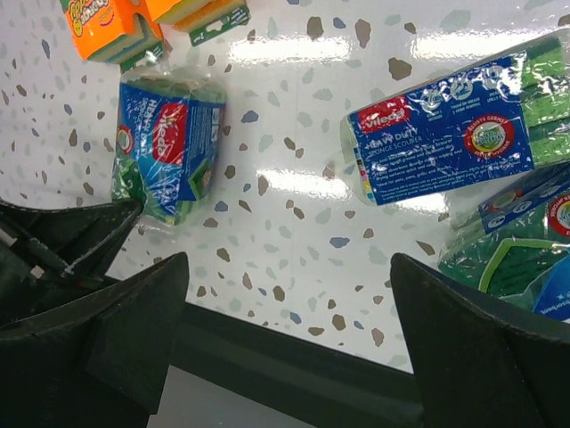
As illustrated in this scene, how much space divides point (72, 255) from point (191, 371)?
25.4 cm

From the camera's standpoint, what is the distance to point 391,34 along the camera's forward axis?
263mm

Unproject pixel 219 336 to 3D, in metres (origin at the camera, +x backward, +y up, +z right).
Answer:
(-0.436, -0.146, -0.091)

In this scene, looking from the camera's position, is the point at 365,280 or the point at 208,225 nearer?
the point at 365,280

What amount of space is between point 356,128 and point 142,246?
344 millimetres

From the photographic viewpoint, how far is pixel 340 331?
1.186 feet

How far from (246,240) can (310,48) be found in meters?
0.198

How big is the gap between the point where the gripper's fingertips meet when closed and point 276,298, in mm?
245

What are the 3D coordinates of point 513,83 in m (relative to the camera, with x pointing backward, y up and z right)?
(-0.182, 0.072, 0.117)

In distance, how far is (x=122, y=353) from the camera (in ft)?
0.299

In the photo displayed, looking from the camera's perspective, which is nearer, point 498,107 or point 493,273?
point 498,107

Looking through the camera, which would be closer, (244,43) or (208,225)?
(244,43)

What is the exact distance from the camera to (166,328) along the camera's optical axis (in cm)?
12.3

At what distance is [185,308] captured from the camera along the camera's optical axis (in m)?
0.451

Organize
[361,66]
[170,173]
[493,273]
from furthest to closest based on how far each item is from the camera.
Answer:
[170,173] > [361,66] > [493,273]

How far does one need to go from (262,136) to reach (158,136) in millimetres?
93

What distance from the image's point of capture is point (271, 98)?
0.319 meters

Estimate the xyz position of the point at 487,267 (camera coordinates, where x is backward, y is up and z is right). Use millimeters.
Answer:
(-221, -30, 124)

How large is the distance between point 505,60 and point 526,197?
87 mm

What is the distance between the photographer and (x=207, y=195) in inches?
15.10

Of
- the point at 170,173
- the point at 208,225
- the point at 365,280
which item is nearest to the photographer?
the point at 170,173

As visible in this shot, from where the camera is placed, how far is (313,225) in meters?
0.339

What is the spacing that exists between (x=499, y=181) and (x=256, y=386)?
351 mm

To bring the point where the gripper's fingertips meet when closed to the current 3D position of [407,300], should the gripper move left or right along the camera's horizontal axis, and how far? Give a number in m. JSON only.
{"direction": "right", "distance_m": 0.044}

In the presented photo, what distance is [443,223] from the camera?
288mm

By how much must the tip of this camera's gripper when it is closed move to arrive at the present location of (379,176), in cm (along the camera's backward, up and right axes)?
(-7.6, 4.5, 5.8)

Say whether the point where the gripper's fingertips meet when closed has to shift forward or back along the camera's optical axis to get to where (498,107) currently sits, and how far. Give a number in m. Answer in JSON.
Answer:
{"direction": "forward", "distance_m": 0.039}
